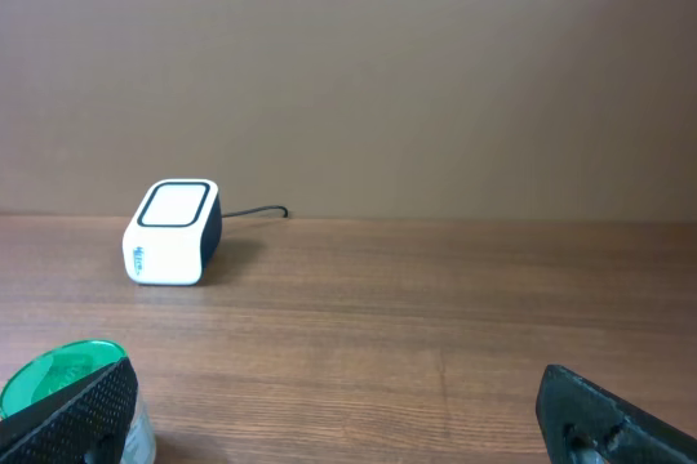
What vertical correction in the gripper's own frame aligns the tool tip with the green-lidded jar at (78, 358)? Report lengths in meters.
Move 0.104 meters down.

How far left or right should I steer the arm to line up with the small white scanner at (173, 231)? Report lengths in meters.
About 0.185 meters left.

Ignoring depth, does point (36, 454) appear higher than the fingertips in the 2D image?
No.

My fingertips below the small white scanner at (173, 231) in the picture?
Yes.

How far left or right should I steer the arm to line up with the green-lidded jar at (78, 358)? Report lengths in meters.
About 0.157 meters left.

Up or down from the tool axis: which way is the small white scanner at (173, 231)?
Move the gripper down.

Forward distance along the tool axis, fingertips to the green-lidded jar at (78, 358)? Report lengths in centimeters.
Roughly 12.3 centimeters.

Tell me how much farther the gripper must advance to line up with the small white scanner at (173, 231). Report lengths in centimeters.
Approx. 35.0 centimeters.

